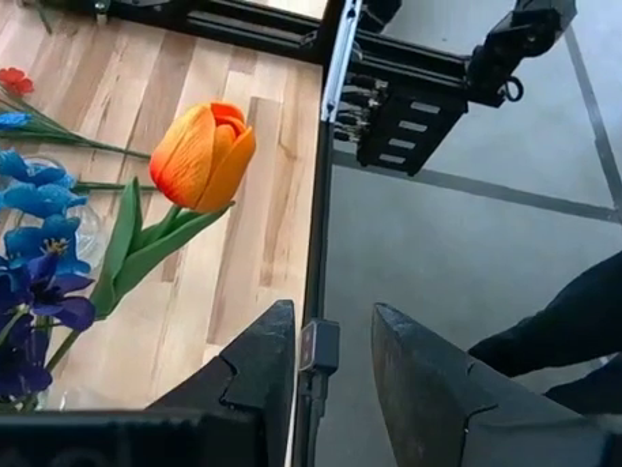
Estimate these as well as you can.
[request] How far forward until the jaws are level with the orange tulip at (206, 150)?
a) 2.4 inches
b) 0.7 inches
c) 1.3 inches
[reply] a
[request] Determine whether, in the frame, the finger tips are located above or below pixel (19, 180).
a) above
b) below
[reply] b
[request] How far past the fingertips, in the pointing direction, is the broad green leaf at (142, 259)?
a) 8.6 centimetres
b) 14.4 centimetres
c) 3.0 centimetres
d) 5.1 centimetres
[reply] a
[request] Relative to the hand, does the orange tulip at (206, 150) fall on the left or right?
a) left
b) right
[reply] a
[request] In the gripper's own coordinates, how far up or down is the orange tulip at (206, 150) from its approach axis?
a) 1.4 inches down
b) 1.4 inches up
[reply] b
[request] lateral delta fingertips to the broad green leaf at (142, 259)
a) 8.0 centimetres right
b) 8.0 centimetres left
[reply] b
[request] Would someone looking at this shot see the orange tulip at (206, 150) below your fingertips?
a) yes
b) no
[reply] b
